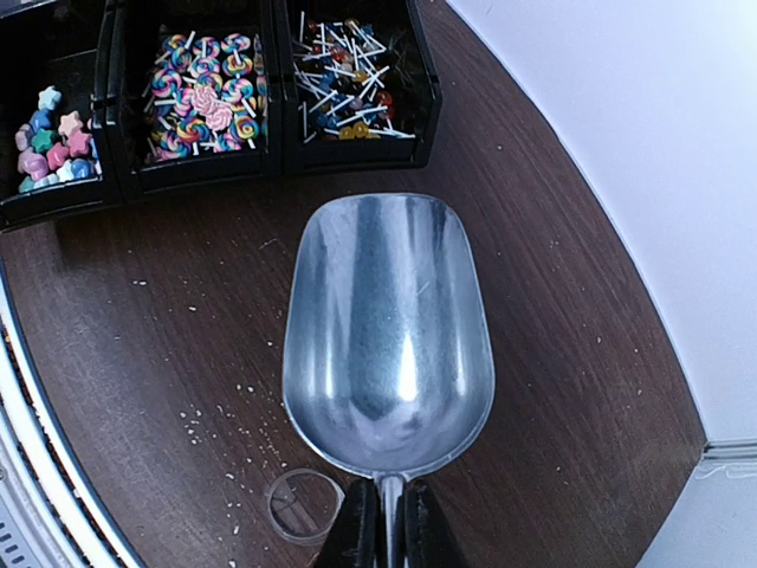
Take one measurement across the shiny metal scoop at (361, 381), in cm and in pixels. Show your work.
Actual span ≈ 5.6 cm
Edges: (283, 381), (493, 381)
Span in the image = 493 - 283 = 210 px
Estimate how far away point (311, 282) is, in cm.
12.7
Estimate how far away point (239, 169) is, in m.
0.271
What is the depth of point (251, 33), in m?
0.306
